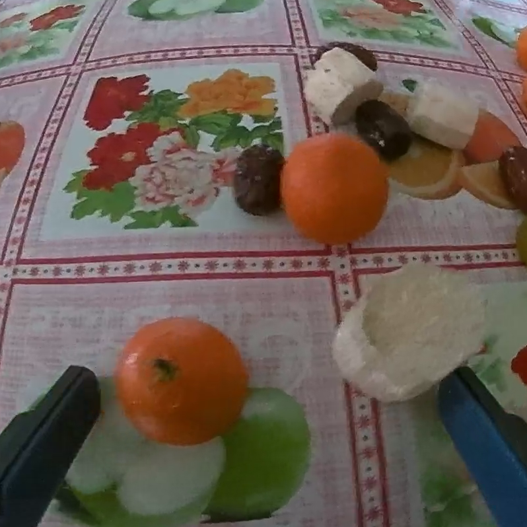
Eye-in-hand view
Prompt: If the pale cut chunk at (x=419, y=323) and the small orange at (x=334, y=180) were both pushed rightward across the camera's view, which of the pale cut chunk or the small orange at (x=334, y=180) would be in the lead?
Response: the pale cut chunk

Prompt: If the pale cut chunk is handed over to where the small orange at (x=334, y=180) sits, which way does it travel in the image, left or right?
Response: left

